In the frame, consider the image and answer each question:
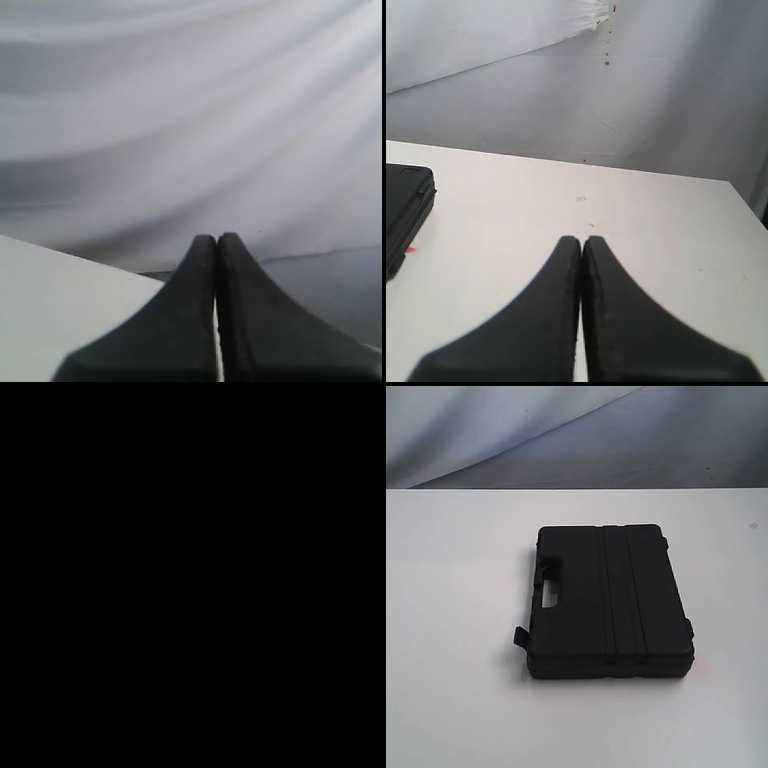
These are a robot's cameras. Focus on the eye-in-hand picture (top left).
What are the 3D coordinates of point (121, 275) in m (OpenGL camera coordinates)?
(-0.122, -0.151, -0.718)

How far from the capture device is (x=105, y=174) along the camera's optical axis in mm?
941

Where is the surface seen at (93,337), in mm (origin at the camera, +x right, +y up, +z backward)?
(-125, -189, -527)

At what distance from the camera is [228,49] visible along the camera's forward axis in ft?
2.79

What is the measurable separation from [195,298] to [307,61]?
0.87 m

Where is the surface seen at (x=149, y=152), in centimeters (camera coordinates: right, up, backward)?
(-9.9, 9.2, -92.9)

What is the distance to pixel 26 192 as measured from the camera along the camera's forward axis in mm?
956

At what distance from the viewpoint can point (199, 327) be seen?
0.07 m

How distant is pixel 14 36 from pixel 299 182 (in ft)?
2.39

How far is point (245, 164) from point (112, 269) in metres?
0.40

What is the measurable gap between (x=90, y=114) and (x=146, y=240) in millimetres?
328

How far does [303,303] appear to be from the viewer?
3.285 ft

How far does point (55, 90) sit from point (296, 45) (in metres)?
0.55

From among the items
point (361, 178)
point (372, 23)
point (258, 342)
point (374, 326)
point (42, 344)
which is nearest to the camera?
point (258, 342)

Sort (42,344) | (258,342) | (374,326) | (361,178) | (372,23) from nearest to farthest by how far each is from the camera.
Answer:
1. (258,342)
2. (42,344)
3. (372,23)
4. (361,178)
5. (374,326)

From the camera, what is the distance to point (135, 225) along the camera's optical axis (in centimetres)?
96.3

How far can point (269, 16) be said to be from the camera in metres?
0.82

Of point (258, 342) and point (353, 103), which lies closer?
point (258, 342)

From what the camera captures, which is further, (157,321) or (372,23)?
(372,23)

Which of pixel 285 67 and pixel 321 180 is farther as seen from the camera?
pixel 321 180

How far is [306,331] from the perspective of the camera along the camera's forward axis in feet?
0.22

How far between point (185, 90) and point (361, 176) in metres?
0.47

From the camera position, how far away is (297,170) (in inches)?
36.68
